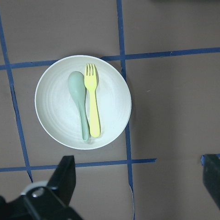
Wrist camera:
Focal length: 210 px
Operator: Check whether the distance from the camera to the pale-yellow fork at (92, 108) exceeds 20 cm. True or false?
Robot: True.
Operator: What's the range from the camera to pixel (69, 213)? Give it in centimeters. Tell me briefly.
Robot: Seen from the camera, pixel (69, 213) lies at a depth of 7.9 cm.
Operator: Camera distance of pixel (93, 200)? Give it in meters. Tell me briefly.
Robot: From where the picture was taken, pixel (93, 200) is about 0.528 m away.
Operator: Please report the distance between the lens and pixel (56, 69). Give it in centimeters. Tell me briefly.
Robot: The camera sees pixel (56, 69) at a depth of 43.2 cm.
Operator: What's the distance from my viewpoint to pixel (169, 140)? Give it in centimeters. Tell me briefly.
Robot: The distance from the camera to pixel (169, 140) is 47.6 cm.
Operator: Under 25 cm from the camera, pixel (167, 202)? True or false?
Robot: False.
